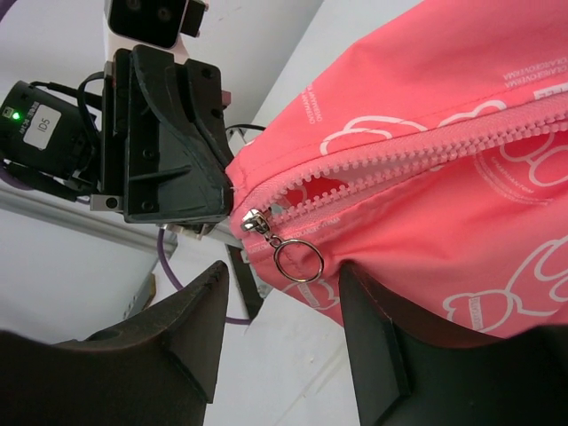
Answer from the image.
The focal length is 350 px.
Is the point at (138,139) out past 9 cm from the camera?

yep

In this picture, how far from the camera is the point at (406,31)? In centimeters, please.

11.0

Checking: how far is the point at (140,185) from my camera right now? In centimeters, please.

19.9

whats closer to the camera the point at (409,90) or the point at (233,174)

point at (409,90)

Along the viewing direction, how far away is the point at (492,82)? In centimeters, please.

10.8

Please give distance of the point at (406,31) from the point at (233,174). In centimeters, please.

8.3

